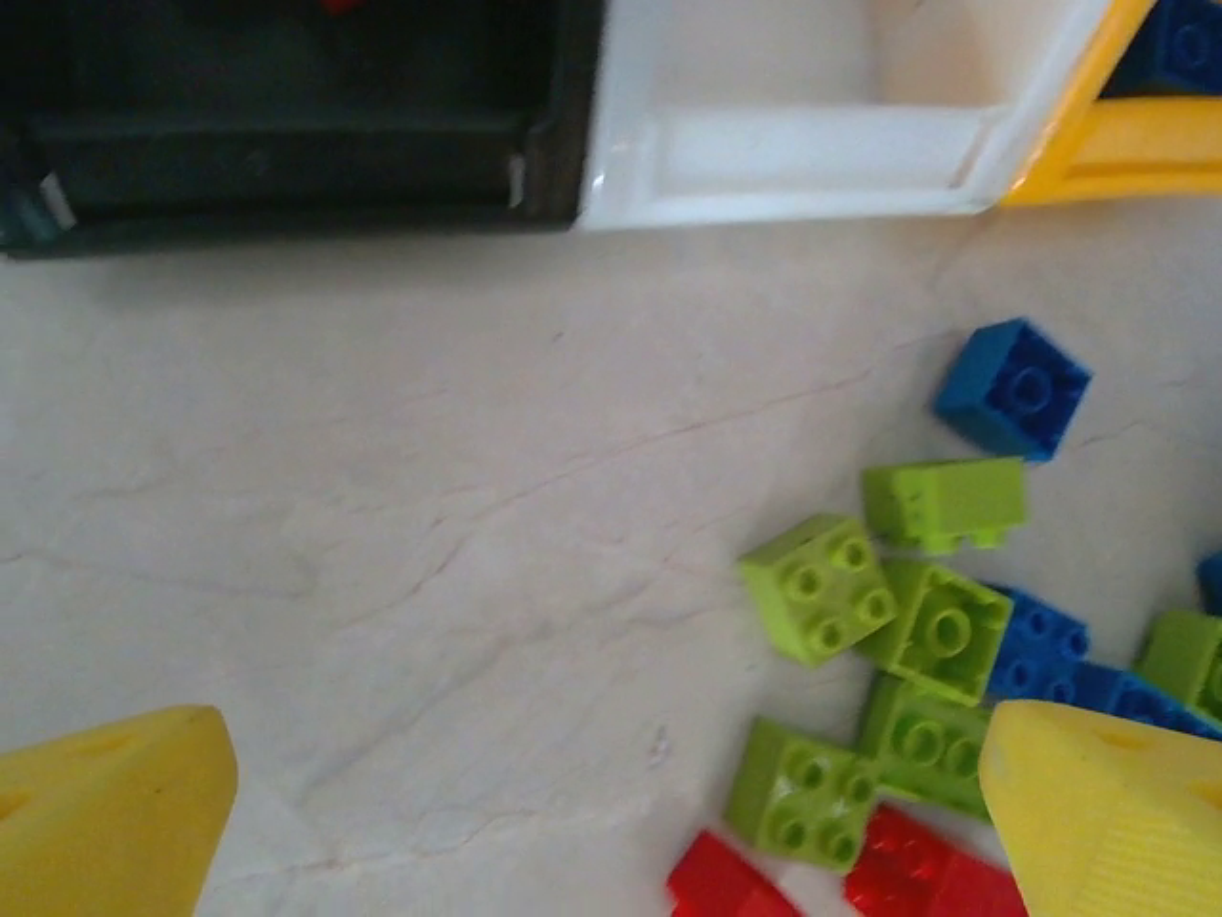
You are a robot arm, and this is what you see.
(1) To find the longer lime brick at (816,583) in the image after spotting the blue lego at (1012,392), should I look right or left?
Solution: left
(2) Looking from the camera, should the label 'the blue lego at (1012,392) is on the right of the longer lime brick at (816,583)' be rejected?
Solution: no
